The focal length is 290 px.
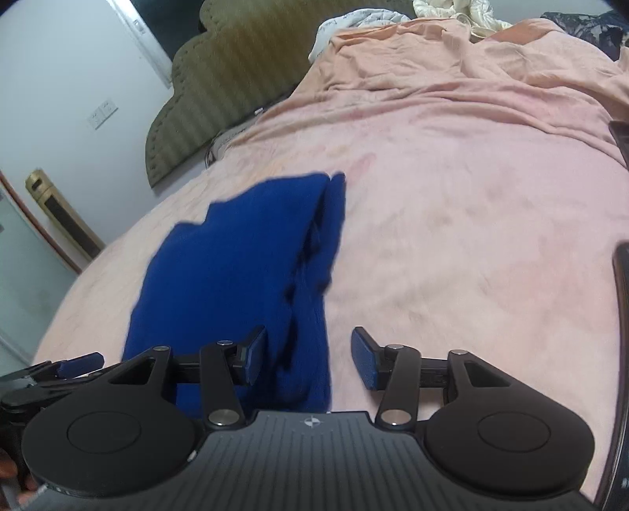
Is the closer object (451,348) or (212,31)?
(451,348)

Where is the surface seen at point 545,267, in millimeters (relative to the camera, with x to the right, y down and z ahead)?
(128, 3, 123)

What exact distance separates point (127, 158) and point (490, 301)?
1630 mm

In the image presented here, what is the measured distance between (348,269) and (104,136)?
158.9 centimetres

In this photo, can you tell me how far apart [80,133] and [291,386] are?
5.551 feet

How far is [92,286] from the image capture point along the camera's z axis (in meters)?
0.564

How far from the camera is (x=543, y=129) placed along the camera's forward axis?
187 millimetres

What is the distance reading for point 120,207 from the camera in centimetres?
133.0

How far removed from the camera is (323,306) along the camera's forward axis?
183 millimetres

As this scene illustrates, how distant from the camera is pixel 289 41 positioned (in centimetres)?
122.4

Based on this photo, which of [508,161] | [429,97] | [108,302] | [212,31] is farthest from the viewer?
[212,31]

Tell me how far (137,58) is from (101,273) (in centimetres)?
122.6

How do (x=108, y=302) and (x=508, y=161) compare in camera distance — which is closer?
(x=508, y=161)

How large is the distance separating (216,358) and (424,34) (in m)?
0.663

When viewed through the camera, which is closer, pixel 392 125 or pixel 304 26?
pixel 392 125

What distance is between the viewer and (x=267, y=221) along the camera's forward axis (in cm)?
24.8

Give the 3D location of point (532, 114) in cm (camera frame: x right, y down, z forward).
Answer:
(21.8, -14.6, 19.9)

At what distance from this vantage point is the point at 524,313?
0.116m

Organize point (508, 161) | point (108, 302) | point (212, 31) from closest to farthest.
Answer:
point (508, 161) < point (108, 302) < point (212, 31)

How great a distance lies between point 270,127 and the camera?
0.569 m

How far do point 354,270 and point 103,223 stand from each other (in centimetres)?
165.4

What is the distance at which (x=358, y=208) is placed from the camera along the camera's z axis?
0.240 metres

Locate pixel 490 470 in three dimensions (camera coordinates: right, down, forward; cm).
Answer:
(3.3, 3.8, 3.5)
